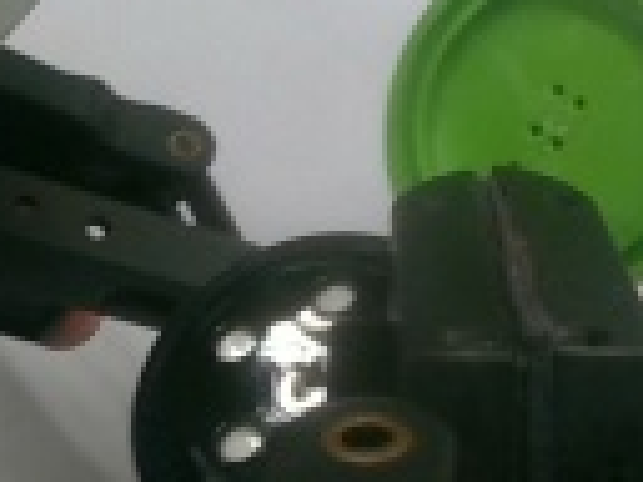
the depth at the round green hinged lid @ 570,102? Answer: roughly 0.119 m
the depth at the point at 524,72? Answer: roughly 0.121 m
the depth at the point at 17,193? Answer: roughly 0.142 m
